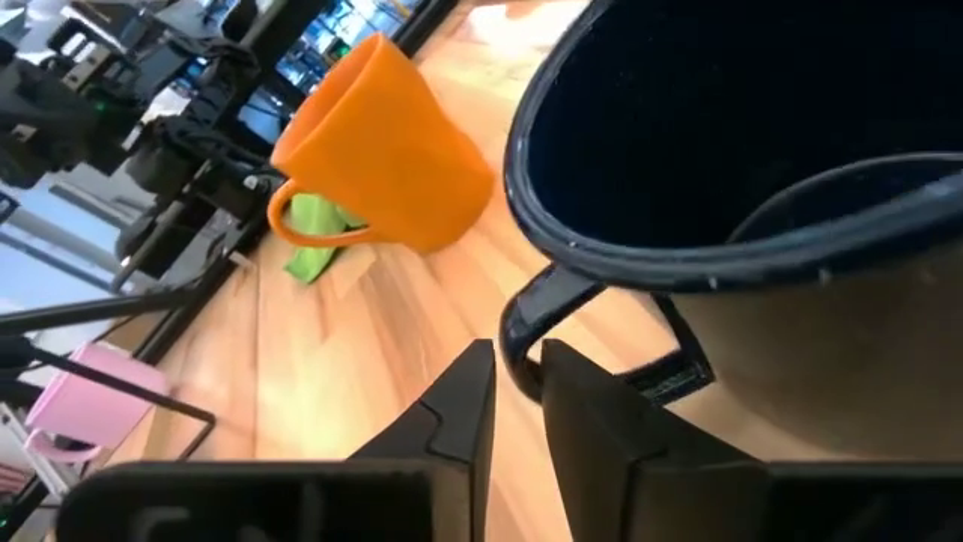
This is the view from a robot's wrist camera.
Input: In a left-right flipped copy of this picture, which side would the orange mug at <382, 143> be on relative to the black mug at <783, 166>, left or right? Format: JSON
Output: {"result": "right"}
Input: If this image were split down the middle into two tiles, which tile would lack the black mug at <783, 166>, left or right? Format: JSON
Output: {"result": "left"}
